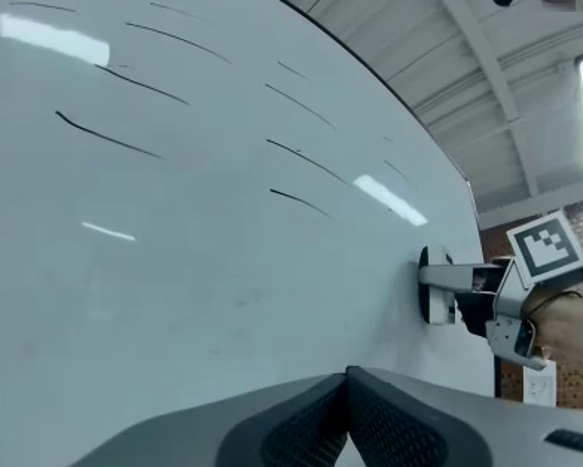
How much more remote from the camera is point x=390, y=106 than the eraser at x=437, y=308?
Approx. 20.3cm.
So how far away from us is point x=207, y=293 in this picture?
Approx. 14.0cm.
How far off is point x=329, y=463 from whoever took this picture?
Approx. 7.0cm.
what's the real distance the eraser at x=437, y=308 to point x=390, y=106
Approx. 43.3cm.
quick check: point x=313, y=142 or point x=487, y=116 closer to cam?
Point x=313, y=142.
